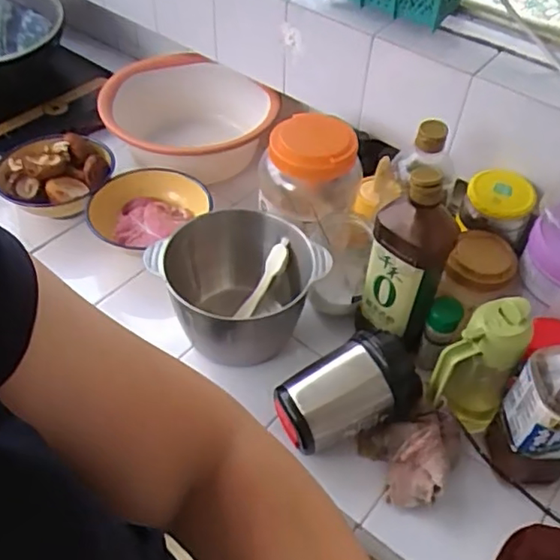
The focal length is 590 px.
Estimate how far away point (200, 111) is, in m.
0.967
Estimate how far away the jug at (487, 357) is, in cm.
65.5
